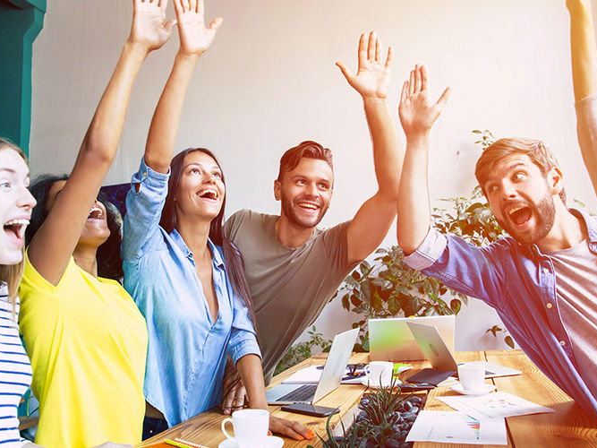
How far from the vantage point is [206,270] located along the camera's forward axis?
173 centimetres

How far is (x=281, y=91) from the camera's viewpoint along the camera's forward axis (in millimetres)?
2077

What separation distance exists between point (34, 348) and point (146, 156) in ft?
1.91

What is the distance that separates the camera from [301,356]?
2186 mm

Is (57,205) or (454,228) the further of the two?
(454,228)

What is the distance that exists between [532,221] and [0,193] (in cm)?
124

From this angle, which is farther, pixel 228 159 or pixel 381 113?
pixel 228 159

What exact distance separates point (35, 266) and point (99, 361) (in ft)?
1.01

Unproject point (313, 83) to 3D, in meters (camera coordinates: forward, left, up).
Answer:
(2.07, -0.06, 0.56)

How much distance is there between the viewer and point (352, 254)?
1866mm

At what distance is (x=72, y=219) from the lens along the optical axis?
1.22 m

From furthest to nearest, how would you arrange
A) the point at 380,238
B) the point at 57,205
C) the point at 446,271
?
1. the point at 380,238
2. the point at 446,271
3. the point at 57,205

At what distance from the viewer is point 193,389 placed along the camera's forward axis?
1.65m

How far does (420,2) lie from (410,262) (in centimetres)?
108

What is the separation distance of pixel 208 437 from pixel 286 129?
47.5 inches

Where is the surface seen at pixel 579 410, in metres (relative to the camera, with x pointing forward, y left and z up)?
(1.31, -0.70, -0.47)

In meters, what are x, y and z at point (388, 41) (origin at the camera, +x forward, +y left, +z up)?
(1.91, -0.33, 0.67)

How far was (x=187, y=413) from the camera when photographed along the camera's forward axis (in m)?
1.63

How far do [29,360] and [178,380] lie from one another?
575 millimetres

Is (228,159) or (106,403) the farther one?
(228,159)

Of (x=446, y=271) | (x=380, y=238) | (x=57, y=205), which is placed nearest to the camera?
(x=57, y=205)

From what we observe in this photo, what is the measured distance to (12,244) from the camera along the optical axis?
1.11 meters

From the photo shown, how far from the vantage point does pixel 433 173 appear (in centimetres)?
210
